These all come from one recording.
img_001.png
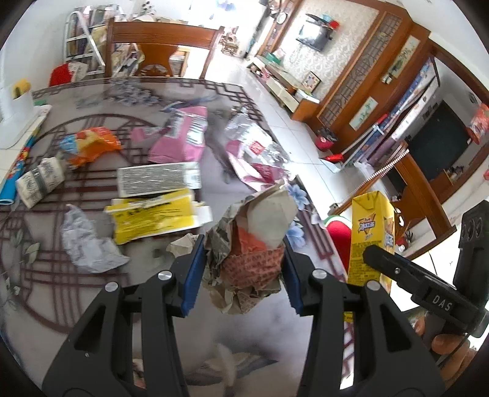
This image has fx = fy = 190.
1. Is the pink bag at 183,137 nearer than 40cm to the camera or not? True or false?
true
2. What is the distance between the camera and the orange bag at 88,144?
20.7cm
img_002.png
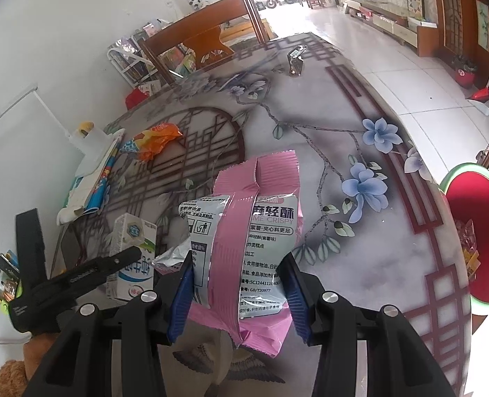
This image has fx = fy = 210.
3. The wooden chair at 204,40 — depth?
55.5cm
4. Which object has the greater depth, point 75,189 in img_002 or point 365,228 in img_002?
point 75,189 in img_002
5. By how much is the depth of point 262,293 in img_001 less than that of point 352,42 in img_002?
161.6cm
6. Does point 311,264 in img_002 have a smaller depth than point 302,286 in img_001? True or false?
false
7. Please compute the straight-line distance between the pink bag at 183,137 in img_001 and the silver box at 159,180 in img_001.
8.4cm
